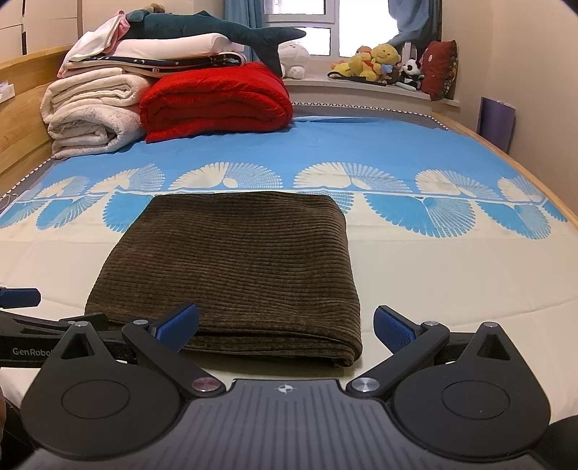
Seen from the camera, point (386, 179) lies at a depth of sixty-two centimetres.
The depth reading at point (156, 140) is ninety centimetres.
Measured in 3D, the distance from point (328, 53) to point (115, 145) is one hundred eighty-six centimetres.
